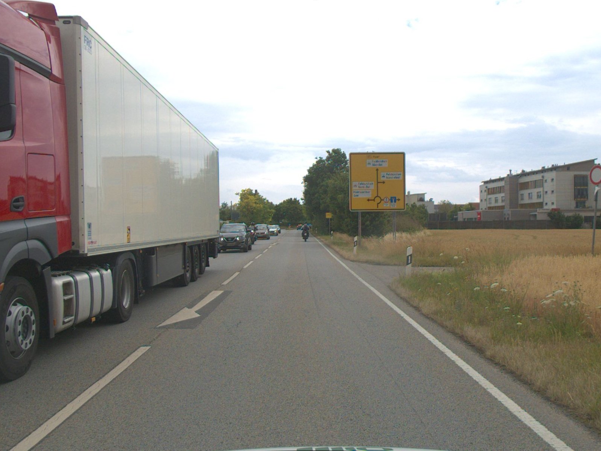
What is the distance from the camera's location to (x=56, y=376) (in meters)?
6.16

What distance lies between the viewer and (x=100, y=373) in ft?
20.6

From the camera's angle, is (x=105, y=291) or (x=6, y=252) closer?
(x=6, y=252)

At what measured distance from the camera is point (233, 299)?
1234 cm

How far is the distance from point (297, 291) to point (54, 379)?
8093 mm

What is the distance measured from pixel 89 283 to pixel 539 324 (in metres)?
6.16

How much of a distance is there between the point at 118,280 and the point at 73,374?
10.3ft

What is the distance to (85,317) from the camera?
310 inches

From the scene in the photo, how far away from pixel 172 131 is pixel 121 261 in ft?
14.0

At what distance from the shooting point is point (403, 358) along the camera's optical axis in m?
6.88

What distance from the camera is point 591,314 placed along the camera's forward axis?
8.20m

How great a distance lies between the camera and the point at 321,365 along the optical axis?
21.3 ft

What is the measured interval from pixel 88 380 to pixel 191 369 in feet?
3.35

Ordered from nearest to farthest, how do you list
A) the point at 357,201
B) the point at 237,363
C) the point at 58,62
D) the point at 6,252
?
the point at 6,252 < the point at 237,363 < the point at 58,62 < the point at 357,201

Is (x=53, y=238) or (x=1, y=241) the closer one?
(x=1, y=241)

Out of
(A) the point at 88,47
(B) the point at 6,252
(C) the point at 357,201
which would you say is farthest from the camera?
(C) the point at 357,201

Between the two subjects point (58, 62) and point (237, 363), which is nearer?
point (237, 363)

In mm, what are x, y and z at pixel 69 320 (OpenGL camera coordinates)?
(-2800, -1094, -7431)

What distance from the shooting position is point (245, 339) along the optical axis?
26.7ft

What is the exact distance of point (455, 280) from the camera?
13776mm

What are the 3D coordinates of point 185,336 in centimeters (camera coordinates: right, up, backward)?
(-155, -144, -825)

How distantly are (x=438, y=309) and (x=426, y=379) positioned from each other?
4400 millimetres

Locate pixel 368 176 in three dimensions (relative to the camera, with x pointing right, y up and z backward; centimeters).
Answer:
(424, 291, -3777)
